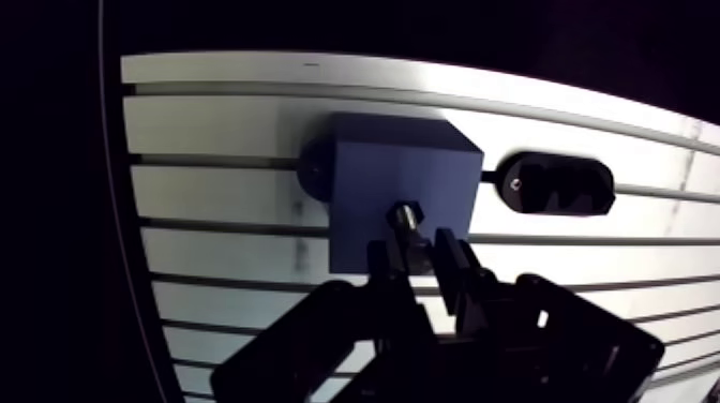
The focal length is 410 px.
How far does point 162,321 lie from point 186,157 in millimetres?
157

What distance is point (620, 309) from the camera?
34.4cm

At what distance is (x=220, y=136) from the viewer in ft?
0.85

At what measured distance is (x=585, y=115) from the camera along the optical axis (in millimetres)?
259

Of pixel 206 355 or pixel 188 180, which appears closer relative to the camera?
pixel 188 180

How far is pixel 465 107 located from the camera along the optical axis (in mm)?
262

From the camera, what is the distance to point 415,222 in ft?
0.65

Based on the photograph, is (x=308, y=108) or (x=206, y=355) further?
(x=206, y=355)

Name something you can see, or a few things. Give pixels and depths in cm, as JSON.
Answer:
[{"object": "bench", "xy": [214, 204], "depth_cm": 28.1}, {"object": "black holder", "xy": [556, 184], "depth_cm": 24.8}, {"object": "blue block", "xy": [375, 172], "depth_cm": 20.0}]

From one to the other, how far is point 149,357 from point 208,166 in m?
0.20

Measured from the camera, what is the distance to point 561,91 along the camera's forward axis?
0.827ft

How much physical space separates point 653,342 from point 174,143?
0.28 meters

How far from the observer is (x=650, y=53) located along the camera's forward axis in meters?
0.24

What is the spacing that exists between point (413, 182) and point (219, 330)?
0.23 meters

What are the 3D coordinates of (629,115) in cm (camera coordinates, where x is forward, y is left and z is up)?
(25.9, -22.2, 7.1)

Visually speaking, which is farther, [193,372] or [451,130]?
[193,372]

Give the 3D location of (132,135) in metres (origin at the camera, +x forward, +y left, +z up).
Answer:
(0.256, 0.148, 0.049)

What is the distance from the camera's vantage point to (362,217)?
8.26 inches
